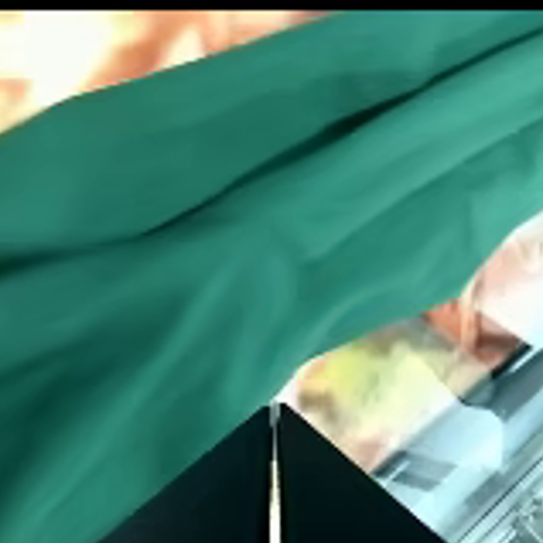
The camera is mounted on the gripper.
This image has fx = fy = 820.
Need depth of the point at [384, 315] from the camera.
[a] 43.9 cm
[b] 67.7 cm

a

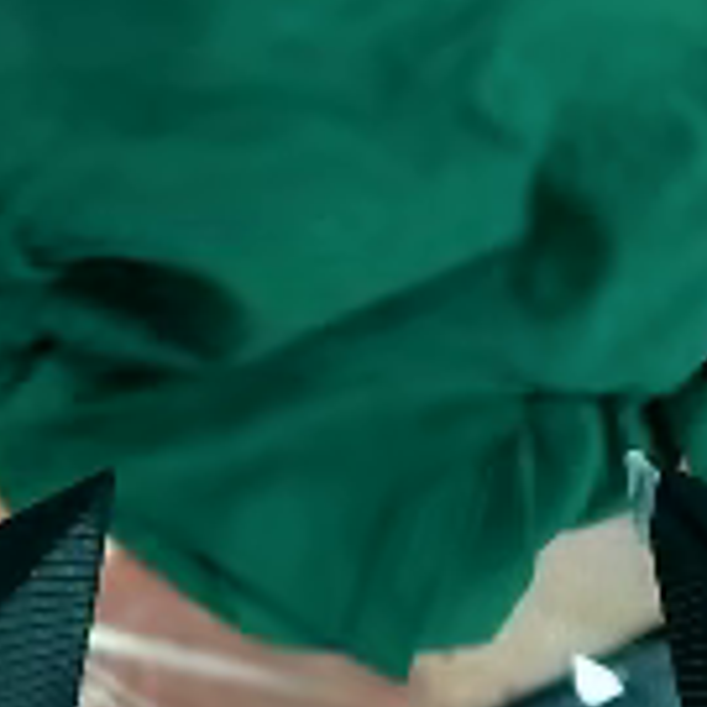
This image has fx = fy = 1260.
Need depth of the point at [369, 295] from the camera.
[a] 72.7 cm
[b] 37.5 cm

b

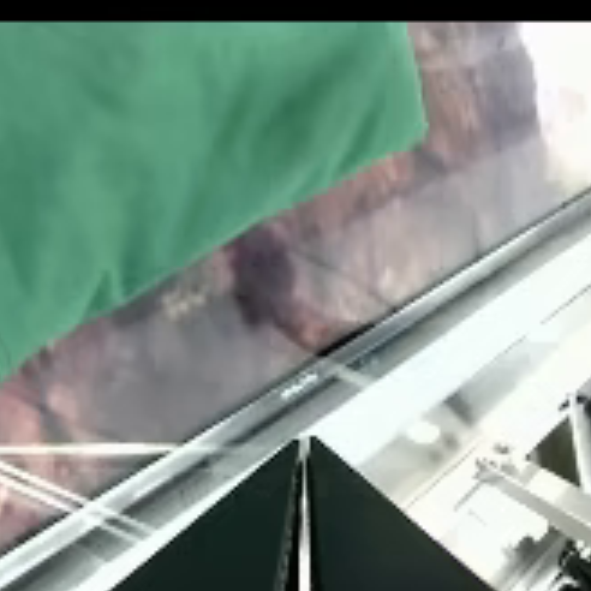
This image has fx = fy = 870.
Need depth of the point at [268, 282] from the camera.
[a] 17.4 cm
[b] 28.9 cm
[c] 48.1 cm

c

